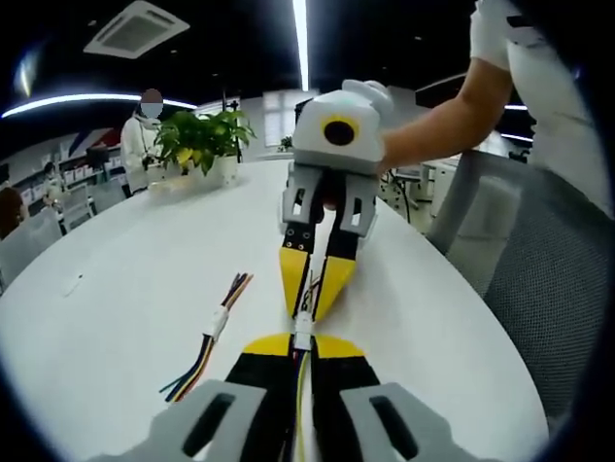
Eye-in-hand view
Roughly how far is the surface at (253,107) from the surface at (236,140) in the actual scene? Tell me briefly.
5.27 m or so.
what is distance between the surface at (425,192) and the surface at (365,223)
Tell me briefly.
3.61 m
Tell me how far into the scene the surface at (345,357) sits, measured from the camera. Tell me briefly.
The depth is 0.07 m.
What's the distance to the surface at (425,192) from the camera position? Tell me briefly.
The depth is 3.09 m.
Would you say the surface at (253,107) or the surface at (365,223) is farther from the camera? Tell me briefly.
the surface at (253,107)
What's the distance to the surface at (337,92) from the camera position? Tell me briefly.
Close to 0.15 m.
